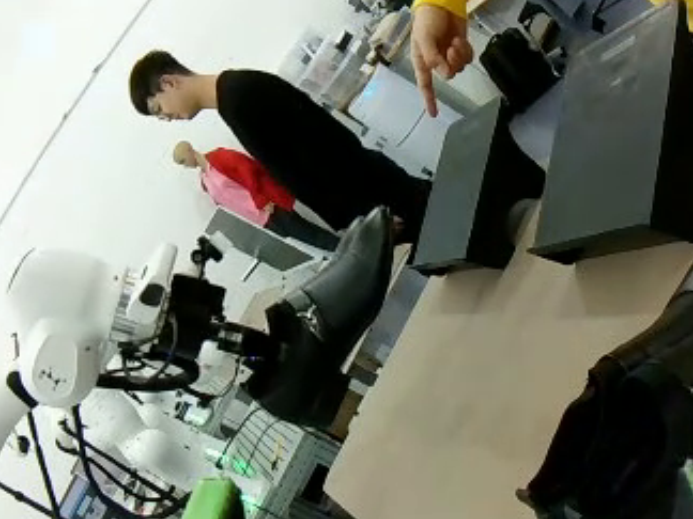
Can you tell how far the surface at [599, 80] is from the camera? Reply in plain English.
I'd estimate 0.79m.
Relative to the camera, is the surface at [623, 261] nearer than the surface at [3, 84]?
Yes
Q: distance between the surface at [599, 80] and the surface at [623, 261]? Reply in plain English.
0.20m or so.
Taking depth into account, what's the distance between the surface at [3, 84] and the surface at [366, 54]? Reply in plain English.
That's roughly 2.34m.
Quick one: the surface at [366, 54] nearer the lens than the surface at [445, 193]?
No
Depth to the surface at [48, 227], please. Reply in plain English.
4.68m.
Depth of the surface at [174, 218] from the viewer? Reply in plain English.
4.97m.
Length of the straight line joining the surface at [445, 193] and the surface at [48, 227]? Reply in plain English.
It comes to 4.07m.
